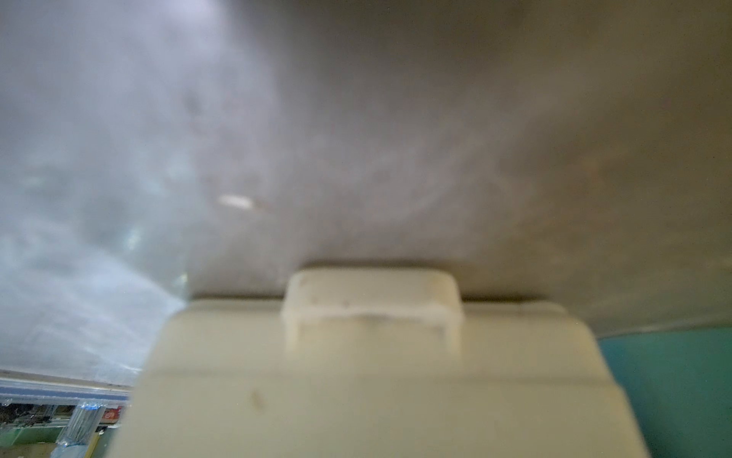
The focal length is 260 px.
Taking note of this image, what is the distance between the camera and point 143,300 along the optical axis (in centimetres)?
7.9

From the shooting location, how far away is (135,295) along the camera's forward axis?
76 mm
